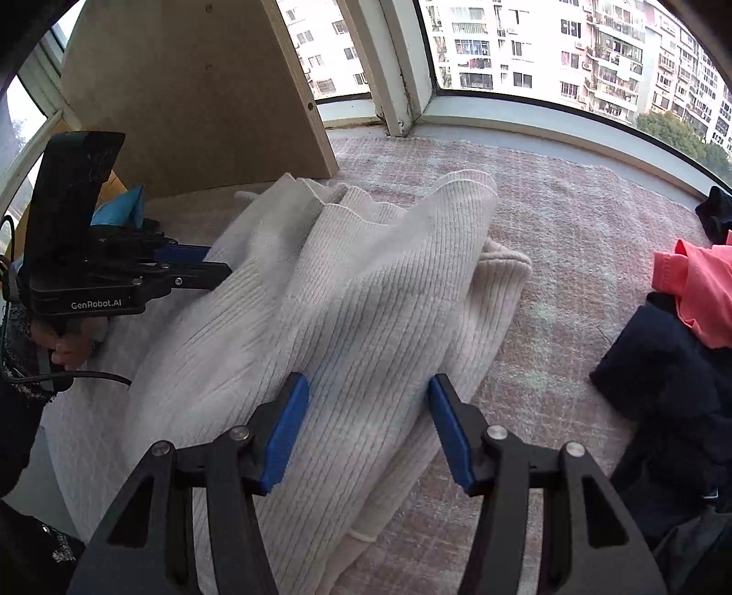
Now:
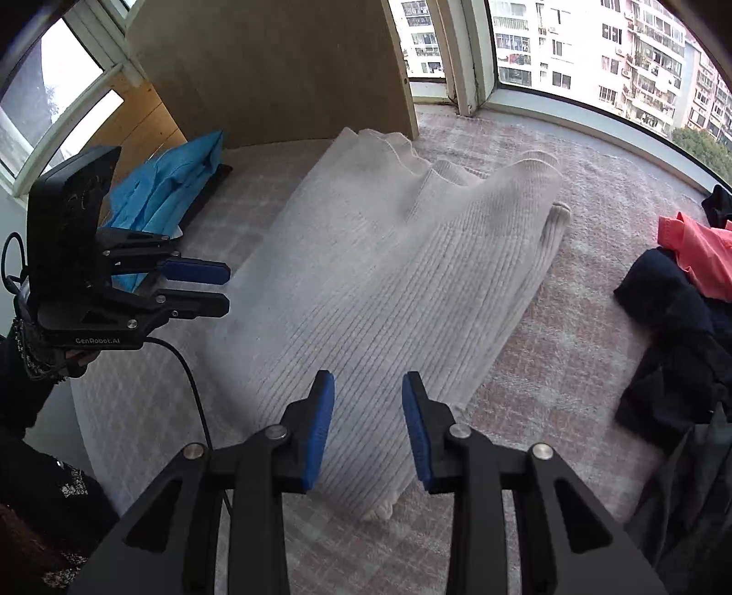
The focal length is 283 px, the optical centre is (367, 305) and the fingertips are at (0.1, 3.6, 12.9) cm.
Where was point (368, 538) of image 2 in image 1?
out of view
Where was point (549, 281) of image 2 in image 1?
[497, 373]
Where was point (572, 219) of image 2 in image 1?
[533, 271]
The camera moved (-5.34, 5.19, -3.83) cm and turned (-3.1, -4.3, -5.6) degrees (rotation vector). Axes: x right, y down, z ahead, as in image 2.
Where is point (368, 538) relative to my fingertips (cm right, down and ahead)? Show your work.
In image 1: out of view, so can't triangulate
Depth ≈ 13.0 cm
Right of the camera ≈ 0.0 cm
Down from the camera ≈ 14.3 cm
Offset = (right, down, depth) − fingertips = (0.0, 14.3, 13.0) − (0.1, 3.6, 12.9) = (-0.1, 10.7, 0.1) cm
Between the fingers? no
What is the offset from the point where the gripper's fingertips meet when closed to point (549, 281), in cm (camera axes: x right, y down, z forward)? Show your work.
In image 1: (497, 373)
Lens distortion: too large to triangulate
Depth ≈ 16.3 cm
Right of the camera ≈ 12.4 cm
Down from the camera ≈ -1.7 cm
Offset = (right, down, depth) − fingertips = (12.4, -1.7, 16.3) − (0.1, 3.6, 12.9) = (12.3, -5.3, 3.4) cm
Between the fingers? no
